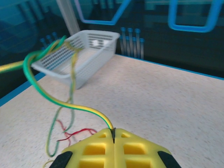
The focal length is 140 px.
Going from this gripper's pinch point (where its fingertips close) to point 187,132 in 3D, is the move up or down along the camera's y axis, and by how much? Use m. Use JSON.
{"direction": "down", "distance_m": 0.088}

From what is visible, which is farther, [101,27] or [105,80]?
[101,27]

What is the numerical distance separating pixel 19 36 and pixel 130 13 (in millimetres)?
503

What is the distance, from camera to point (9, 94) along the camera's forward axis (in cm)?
63.1

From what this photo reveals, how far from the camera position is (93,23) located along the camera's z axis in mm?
706

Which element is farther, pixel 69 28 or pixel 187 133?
pixel 69 28

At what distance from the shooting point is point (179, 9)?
429 millimetres

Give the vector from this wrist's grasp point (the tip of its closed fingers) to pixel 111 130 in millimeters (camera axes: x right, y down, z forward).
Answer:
(-2, -6, -7)

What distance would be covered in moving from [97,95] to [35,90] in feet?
0.997

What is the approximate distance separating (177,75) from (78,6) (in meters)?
0.586

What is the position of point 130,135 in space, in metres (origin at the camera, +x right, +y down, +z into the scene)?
(0.011, 0.029, 0.080)

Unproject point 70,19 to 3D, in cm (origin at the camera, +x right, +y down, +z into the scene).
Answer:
(-23.3, -36.7, 75.6)

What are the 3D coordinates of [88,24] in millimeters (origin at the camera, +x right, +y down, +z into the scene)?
(-127, -324, 728)

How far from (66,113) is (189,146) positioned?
1.250 ft

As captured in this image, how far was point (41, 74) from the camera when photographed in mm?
708

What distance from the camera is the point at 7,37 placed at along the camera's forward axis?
584mm

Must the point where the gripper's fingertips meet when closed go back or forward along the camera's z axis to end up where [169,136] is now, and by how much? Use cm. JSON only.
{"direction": "forward", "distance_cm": 25.9}

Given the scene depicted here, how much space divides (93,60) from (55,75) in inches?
5.99

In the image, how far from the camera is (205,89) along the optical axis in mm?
439

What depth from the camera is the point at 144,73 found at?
1.823 feet

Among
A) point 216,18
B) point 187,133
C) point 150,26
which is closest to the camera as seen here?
point 187,133

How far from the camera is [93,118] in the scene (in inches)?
17.39

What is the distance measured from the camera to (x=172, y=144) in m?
0.337

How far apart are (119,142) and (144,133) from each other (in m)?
0.329

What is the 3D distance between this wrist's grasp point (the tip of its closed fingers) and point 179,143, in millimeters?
314

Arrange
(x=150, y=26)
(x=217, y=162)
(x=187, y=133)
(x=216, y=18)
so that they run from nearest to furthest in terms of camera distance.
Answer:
1. (x=217, y=162)
2. (x=187, y=133)
3. (x=216, y=18)
4. (x=150, y=26)
